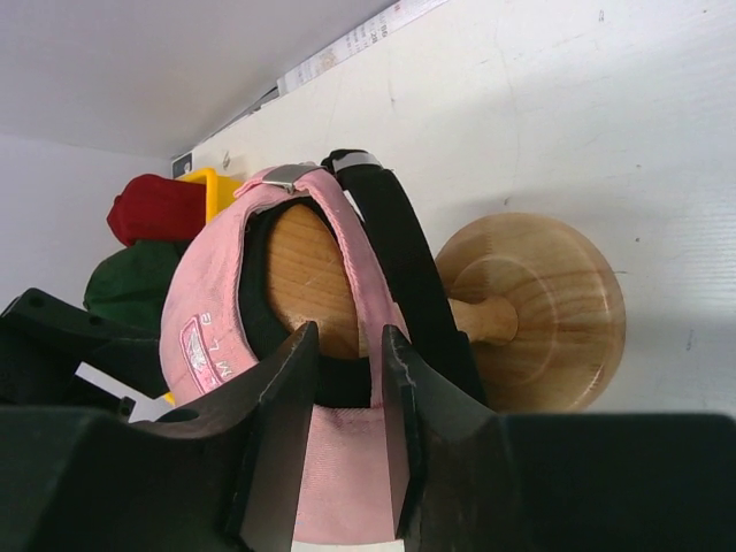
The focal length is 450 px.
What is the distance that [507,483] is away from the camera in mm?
31

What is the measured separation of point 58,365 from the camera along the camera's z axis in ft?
0.852

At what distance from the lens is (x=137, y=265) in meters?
0.631

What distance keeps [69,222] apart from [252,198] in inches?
33.43

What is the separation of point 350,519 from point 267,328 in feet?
0.259

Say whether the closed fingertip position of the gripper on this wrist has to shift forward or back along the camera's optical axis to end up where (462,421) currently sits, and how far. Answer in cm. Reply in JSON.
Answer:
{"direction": "back", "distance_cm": 7.9}

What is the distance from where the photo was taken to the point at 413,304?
0.158 meters

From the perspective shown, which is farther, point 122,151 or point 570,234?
point 122,151

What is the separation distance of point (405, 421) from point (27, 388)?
0.844ft

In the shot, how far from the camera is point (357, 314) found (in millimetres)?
157

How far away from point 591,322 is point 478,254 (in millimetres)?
94

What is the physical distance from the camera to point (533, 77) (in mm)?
327

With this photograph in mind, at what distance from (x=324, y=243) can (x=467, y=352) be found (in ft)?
0.214

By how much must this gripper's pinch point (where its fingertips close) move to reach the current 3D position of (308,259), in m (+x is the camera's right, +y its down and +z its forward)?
(-0.015, -0.025, 0.015)

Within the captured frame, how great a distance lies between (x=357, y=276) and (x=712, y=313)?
0.709 feet

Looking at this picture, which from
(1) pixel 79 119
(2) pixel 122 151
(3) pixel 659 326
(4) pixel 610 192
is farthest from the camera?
(2) pixel 122 151

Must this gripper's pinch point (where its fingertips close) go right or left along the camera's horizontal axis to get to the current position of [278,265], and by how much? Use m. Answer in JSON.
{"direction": "left", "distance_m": 0.027}

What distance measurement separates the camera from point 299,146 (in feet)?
1.842

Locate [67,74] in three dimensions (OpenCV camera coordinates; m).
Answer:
(-0.399, -0.277, 0.590)

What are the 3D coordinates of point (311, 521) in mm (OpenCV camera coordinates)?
(-22, 91, 171)

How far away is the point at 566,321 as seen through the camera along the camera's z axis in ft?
0.956

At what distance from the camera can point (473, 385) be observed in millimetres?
163

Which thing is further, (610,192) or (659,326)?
(610,192)

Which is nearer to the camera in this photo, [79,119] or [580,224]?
[580,224]

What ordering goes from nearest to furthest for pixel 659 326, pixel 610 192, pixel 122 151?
pixel 659 326 → pixel 610 192 → pixel 122 151

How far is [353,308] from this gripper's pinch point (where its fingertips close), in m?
0.011

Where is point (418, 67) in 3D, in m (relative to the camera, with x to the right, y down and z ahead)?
(0.046, -0.198, 0.411)
